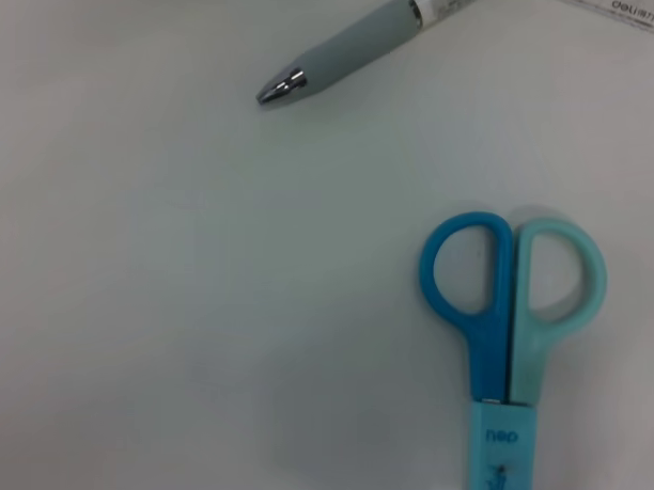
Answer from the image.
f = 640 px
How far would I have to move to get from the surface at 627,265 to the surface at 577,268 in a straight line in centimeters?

Roughly 1.4 centimeters in a straight line.

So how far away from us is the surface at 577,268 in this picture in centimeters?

Close to 19.0 centimeters.

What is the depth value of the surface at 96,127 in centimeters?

Maybe 20.7 centimeters.

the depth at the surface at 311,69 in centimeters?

Its depth is about 19.6 centimeters.

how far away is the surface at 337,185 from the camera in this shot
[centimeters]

The depth is 19.9 centimeters.

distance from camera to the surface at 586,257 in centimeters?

About 18.9 centimeters.

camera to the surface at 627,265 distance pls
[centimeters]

Its depth is about 19.0 centimeters.

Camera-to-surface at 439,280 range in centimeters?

Looks like 19.3 centimeters.

